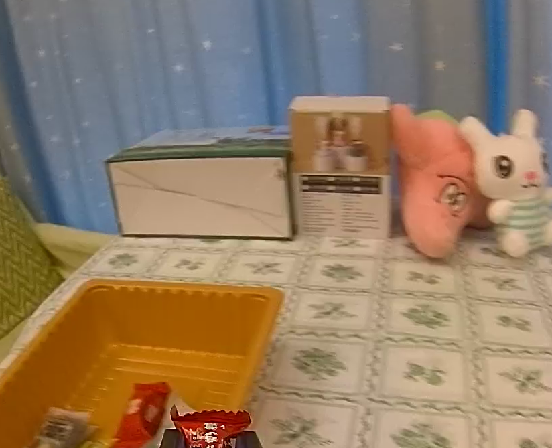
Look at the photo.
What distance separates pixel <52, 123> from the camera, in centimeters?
Approx. 131.5 centimeters.
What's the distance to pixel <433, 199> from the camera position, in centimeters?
Approx. 64.9 centimeters.
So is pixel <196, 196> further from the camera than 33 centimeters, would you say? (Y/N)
Y.
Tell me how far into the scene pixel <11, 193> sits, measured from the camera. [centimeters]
Approx. 129.3 centimeters.
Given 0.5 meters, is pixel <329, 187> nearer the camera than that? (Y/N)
N.
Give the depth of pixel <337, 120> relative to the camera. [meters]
Approx. 0.650 meters.
